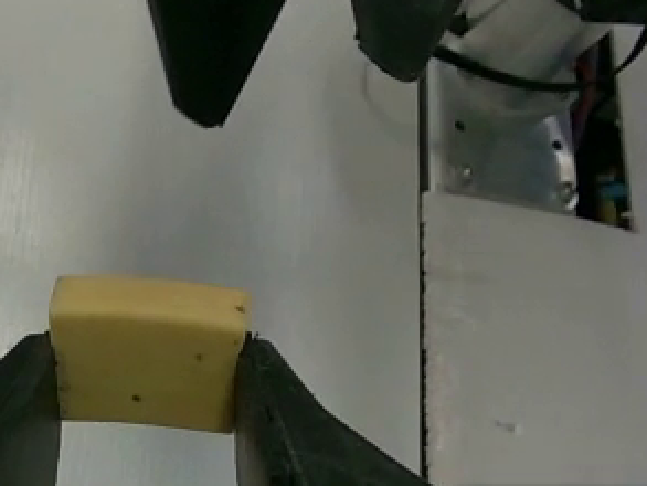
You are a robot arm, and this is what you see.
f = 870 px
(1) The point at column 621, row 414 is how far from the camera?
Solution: 18.5 inches.
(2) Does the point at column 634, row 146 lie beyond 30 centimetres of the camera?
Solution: Yes.
